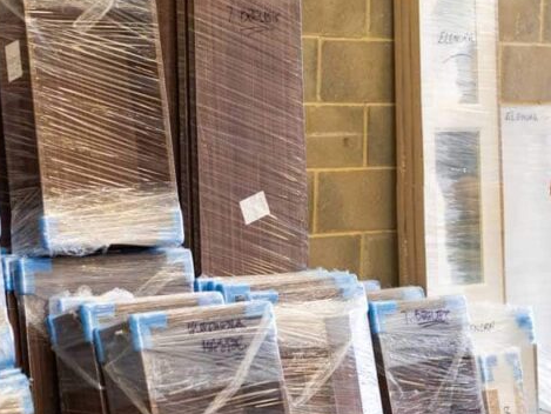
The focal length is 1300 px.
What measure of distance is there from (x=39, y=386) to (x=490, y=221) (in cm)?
195

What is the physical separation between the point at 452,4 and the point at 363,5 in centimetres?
33

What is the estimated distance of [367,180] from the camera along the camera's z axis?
188 inches

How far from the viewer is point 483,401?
4.36 meters

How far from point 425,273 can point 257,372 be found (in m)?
1.42

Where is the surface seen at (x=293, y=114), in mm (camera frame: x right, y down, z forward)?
(59, -308, 4335)

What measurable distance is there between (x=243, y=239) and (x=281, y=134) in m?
0.38

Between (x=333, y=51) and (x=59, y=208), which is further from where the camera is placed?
(x=333, y=51)

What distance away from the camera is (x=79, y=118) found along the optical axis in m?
3.73

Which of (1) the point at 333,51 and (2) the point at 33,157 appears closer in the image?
(2) the point at 33,157

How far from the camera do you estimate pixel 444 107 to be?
4.74 m

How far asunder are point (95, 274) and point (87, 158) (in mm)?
335

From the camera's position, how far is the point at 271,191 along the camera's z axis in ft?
14.0

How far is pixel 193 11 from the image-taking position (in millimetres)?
4138

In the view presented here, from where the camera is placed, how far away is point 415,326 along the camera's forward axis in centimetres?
407

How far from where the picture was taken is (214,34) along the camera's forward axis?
4164 mm

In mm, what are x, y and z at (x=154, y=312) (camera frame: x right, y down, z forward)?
(-320, 278, 3438)

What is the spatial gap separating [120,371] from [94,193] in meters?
0.59

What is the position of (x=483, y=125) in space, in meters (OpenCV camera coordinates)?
(0.77, -0.30, 4.82)

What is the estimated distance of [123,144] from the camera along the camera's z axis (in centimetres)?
378

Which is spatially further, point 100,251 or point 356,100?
point 356,100
